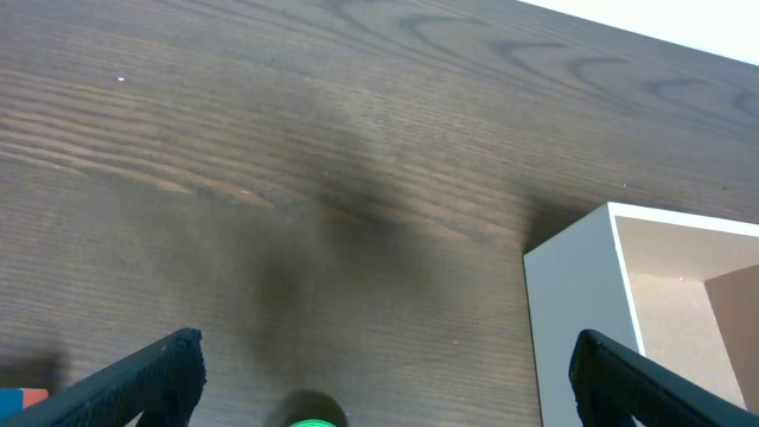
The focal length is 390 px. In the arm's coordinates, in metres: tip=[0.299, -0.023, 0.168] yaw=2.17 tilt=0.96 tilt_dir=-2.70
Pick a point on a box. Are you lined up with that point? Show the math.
Box: at (644, 274)
Spot straight below the gripper: (320, 390)
Offset right in the picture ≈ 0.279 m
Offset up in the picture ≈ 0.100 m
Picture right, in the arm's axes = (cos(yaw), sin(yaw)) = (cos(2.17), sin(2.17)) = (-0.564, 0.826)
Picture up, in the arm's axes = (-sin(yaw), cos(yaw)) = (-0.826, -0.564)
Move = offset right × picture right + offset up × picture up = 0.279 × (-0.564, 0.826) + 0.100 × (-0.826, -0.564) = (-0.240, 0.174) m
New position = tip + move = (0.299, -0.023) + (-0.240, 0.174) = (0.059, 0.151) m
Length of the move = √((-0.240)² + 0.174²) = 0.296 m
Lined up (within 0.02 m)? 0.296 ≥ 0.02, so no
